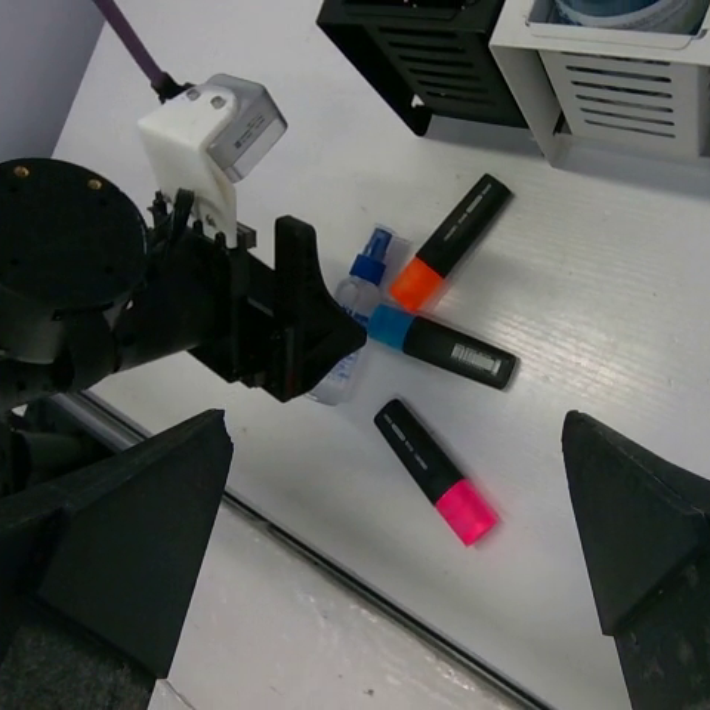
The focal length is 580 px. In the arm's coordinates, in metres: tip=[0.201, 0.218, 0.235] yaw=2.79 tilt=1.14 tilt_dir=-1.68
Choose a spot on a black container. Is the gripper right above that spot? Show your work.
Black container: pixel (425, 55)
Where the gripper would land: (583, 452)
Error right in the image ≈ -0.053 m
Error up in the image ≈ 0.216 m
Image right, in the arm's axes = (cos(yaw), sin(yaw)) = (cos(2.79), sin(2.79)) = (-0.939, 0.344)
Image up, in the arm's axes = (-sin(yaw), cos(yaw)) = (-0.344, -0.939)
Move = error right × image right + error up × image up = -0.053 × (-0.939, 0.344) + 0.216 × (-0.344, -0.939) = (-0.025, -0.221) m
Goal = tip + move = (0.201, 0.218) + (-0.025, -0.221) = (0.176, -0.003) m
Length of the move = √((-0.025)² + (-0.221)²) = 0.222 m
Lined up (within 0.02 m)? 0.222 ≥ 0.02, so no
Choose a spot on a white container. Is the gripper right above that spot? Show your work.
White container: pixel (675, 99)
Where the gripper would land: (583, 452)
Error right in the image ≈ 0.070 m
Error up in the image ≈ 0.157 m
Image right, in the arm's axes = (cos(yaw), sin(yaw)) = (cos(2.79), sin(2.79)) = (-0.939, 0.344)
Image up, in the arm's axes = (-sin(yaw), cos(yaw)) = (-0.344, -0.939)
Move = error right × image right + error up × image up = 0.070 × (-0.939, 0.344) + 0.157 × (-0.344, -0.939) = (-0.120, -0.123) m
Goal = tip + move = (0.201, 0.218) + (-0.120, -0.123) = (0.081, 0.095) m
Length of the move = √((-0.120)² + (-0.123)²) = 0.172 m
Lined up (within 0.02 m)? 0.172 ≥ 0.02, so no
